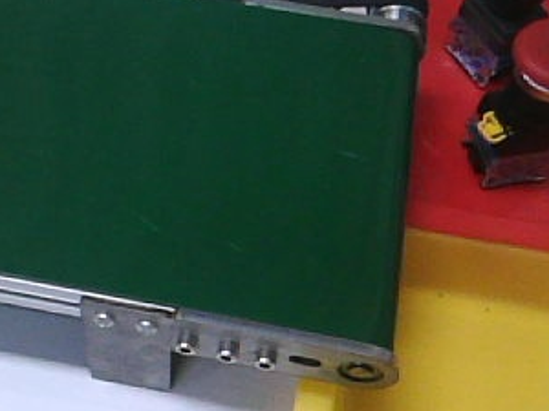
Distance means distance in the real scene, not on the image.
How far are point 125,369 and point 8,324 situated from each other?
0.198ft

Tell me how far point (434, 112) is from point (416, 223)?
95 millimetres

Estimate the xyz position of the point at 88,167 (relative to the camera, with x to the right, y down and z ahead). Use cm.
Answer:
(-7.0, -1.5, 33.9)

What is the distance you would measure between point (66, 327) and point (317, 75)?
5.88 inches

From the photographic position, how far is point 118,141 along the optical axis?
0.347m

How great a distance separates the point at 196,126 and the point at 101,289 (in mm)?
80

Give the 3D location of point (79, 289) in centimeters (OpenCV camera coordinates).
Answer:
(-6.8, 2.9, 31.1)

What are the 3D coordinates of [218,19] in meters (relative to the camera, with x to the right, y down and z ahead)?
(-0.024, -0.079, 0.386)

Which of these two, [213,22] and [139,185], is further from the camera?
[213,22]

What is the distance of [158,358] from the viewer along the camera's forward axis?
13.43 inches

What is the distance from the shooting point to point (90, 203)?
0.331 meters

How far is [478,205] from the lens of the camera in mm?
436

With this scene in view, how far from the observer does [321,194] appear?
13.60 inches

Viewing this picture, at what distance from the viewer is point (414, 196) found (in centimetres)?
43.5

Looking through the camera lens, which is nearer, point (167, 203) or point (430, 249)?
point (167, 203)

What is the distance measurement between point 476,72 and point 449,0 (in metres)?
0.055

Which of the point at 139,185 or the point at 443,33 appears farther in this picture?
the point at 443,33

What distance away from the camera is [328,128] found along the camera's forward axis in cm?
36.3

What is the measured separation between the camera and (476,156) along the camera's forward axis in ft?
1.433

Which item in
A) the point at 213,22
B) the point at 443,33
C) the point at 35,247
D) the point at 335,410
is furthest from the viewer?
the point at 443,33

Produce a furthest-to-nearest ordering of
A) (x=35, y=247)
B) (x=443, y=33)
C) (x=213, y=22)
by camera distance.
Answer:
(x=443, y=33)
(x=213, y=22)
(x=35, y=247)

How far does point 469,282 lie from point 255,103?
0.126 m

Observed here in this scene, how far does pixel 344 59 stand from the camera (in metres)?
0.383
